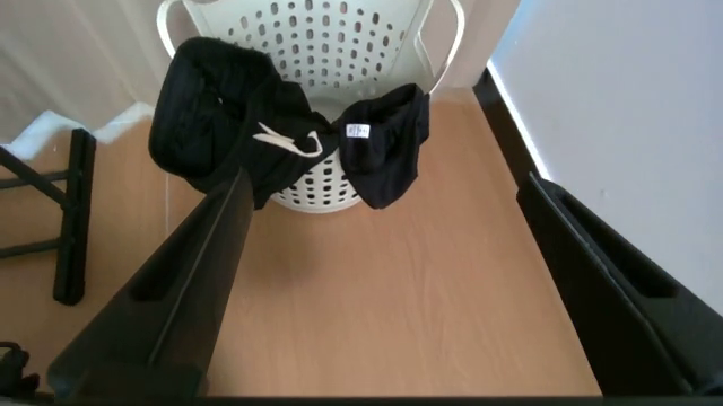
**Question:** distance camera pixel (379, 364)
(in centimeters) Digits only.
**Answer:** 71.7

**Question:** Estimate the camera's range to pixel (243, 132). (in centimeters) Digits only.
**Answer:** 47.1

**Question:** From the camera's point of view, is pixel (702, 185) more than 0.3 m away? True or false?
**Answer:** true

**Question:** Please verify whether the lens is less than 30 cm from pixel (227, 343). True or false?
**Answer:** false

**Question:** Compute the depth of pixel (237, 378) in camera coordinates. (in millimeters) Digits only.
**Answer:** 682

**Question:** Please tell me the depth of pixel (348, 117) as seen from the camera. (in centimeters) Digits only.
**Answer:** 54.6

